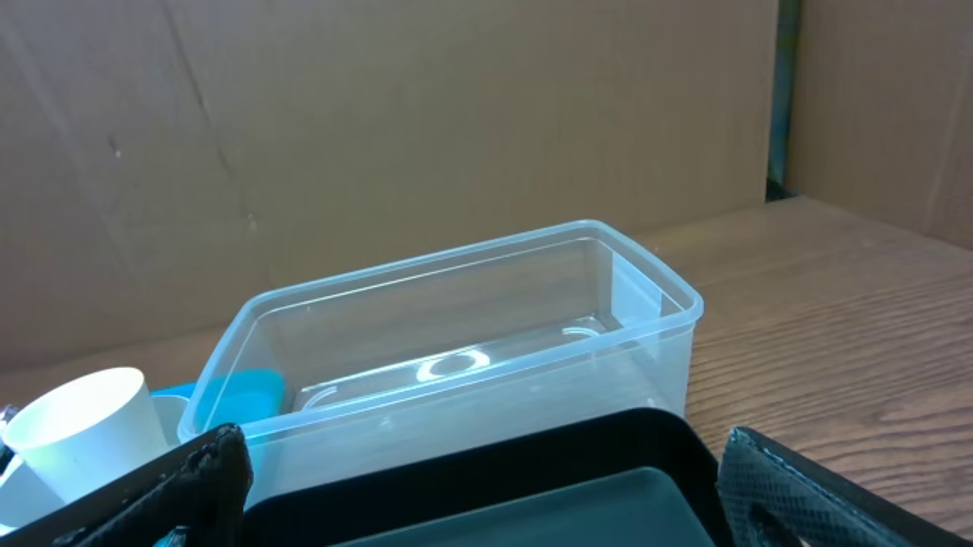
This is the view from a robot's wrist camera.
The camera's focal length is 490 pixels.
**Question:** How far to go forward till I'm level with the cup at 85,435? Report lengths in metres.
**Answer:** roughly 0.151 m

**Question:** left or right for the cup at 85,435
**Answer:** left

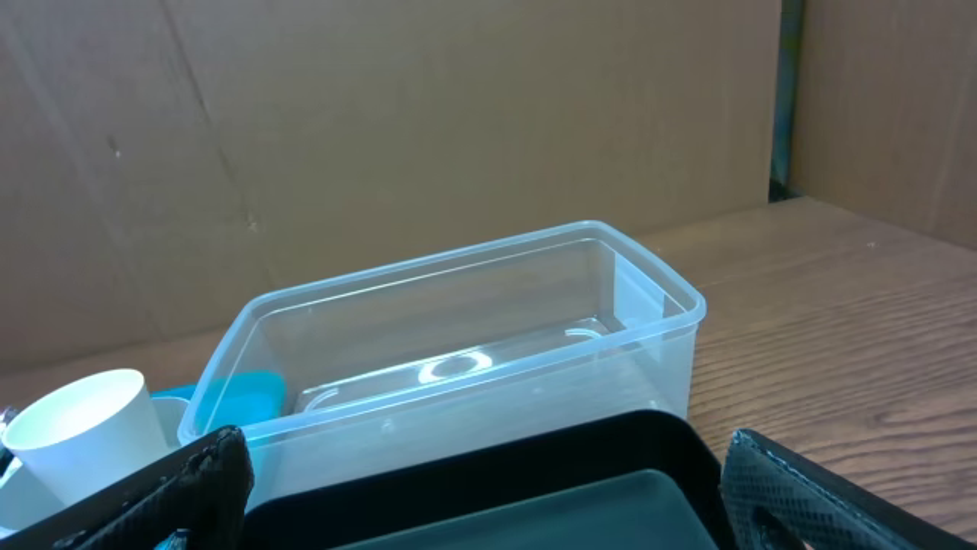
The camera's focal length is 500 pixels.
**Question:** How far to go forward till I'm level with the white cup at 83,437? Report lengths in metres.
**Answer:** roughly 0.151 m

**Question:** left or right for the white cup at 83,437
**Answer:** left

